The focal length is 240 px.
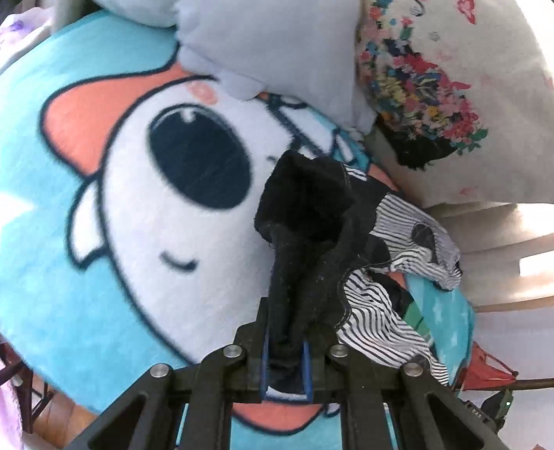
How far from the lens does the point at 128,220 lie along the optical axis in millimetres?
148

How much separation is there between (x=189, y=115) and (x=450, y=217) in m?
0.473

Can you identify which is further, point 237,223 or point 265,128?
point 265,128

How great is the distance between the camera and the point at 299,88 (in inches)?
9.28

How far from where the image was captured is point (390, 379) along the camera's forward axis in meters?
0.061

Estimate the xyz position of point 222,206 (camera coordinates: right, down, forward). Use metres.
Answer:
(-0.044, -0.015, 0.193)

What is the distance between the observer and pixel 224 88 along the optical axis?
0.221m

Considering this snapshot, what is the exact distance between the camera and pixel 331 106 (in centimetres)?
26.4

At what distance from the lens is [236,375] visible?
6.6cm

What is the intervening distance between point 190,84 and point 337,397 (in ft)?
0.877

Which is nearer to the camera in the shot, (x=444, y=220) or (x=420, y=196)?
(x=420, y=196)

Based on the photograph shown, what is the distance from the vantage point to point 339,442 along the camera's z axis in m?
0.192

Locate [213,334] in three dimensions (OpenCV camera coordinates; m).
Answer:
(-0.048, 0.081, 0.162)

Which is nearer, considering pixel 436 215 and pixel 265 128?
pixel 265 128

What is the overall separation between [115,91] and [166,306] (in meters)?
0.195

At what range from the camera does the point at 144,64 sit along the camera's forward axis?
0.580 ft

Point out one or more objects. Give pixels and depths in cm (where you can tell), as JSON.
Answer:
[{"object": "pale grey cushion", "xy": [272, 30]}, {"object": "turquoise cartoon blanket", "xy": [140, 221], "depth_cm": 15.4}, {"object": "pants", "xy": [318, 229]}, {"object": "floral pillow", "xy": [462, 89], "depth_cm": 14.5}]

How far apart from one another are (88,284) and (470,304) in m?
0.861
